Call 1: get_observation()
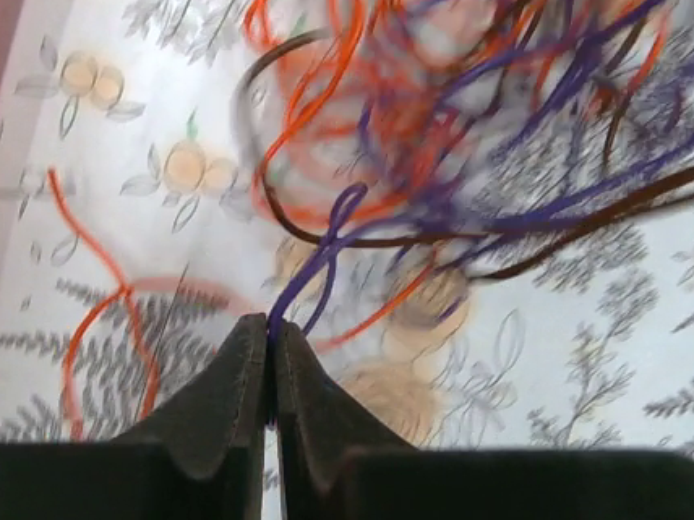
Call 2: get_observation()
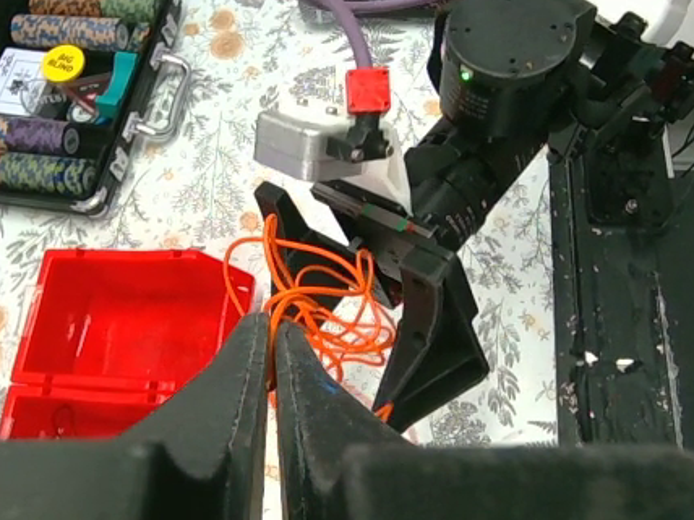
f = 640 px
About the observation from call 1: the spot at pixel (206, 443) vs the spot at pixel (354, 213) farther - the spot at pixel (354, 213)
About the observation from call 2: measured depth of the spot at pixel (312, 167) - 272 mm
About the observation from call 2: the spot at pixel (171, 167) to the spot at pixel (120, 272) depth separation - 107 mm
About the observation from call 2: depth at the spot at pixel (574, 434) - 528 mm
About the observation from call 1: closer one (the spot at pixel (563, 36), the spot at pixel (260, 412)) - the spot at pixel (260, 412)
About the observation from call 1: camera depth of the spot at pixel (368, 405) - 202 mm
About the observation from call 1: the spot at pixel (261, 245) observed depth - 182 mm
